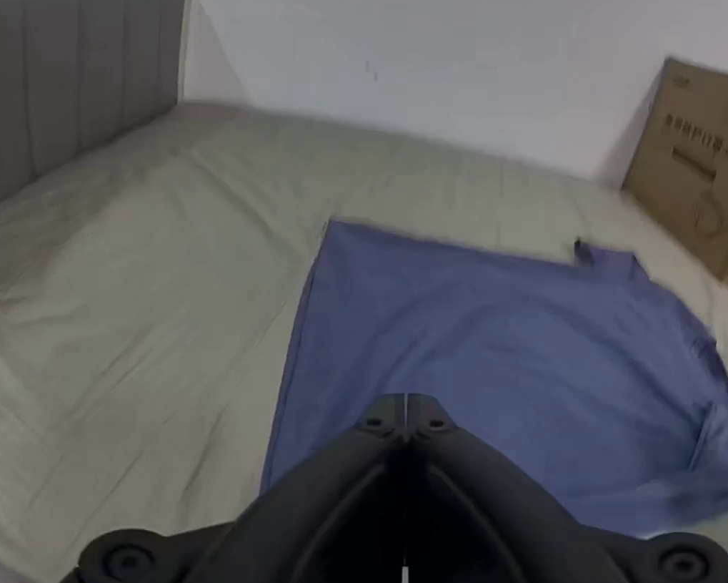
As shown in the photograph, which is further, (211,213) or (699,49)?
(699,49)

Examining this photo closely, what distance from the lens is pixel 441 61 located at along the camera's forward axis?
1014 mm

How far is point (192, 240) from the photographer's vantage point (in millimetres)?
535

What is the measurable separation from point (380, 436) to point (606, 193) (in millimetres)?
1263

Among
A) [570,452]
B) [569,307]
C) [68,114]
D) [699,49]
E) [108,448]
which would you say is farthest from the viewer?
[699,49]

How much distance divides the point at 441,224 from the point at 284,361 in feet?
1.350

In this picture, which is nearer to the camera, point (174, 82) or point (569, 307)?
point (569, 307)

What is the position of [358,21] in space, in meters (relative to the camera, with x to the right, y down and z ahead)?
(-0.030, -0.748, 0.962)

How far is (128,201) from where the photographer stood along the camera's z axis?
0.583 m

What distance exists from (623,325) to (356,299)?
1.325ft

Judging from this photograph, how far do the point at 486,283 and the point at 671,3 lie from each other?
1.178 m

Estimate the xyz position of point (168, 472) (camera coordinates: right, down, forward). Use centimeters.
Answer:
(-15.9, 15.1, 29.3)

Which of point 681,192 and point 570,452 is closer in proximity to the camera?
point 570,452

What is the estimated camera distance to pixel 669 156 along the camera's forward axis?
3.045 ft

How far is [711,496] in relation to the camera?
11.90 inches

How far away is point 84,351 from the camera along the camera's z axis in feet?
1.176

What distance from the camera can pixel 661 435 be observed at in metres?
0.377

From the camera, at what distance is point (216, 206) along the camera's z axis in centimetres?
61.9

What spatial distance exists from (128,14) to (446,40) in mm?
846

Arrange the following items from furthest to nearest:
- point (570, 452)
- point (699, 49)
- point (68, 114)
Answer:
point (699, 49)
point (68, 114)
point (570, 452)

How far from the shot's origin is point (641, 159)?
3.543 feet

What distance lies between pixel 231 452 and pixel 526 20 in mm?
1217

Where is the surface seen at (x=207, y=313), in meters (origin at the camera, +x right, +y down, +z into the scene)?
(-0.176, 0.029, 0.439)
